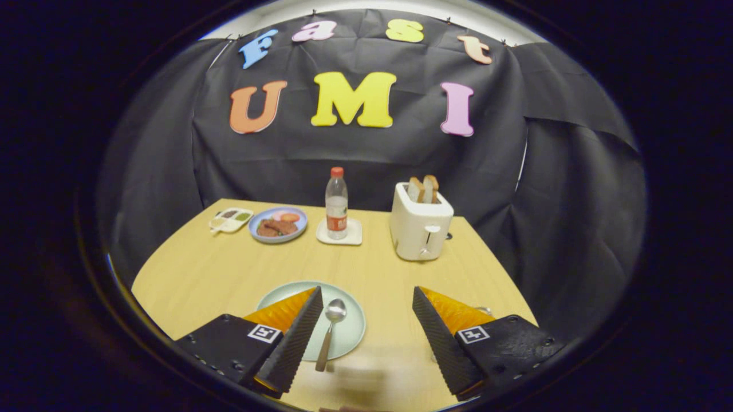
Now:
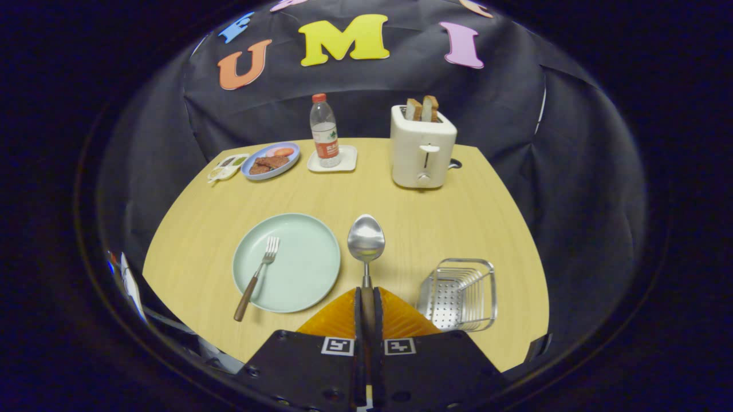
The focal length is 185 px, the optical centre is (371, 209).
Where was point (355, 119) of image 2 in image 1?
[356, 188]
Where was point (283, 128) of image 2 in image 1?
[285, 189]
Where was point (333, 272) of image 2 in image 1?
[358, 334]
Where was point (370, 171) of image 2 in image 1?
[375, 244]
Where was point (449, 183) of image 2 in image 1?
[444, 253]
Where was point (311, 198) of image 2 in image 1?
[323, 268]
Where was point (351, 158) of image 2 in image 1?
[357, 232]
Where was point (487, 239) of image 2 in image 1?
[480, 297]
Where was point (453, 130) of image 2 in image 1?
[451, 211]
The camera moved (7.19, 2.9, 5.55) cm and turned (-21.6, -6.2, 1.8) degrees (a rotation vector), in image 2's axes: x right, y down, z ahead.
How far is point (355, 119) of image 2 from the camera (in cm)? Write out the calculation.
Match in image 1: (356, 188)
Lens distortion: too large to triangulate
Depth ≈ 67.1 cm
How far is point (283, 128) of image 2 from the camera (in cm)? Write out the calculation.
Match in image 1: (285, 189)
Lens distortion: too large to triangulate
Depth ≈ 69.2 cm
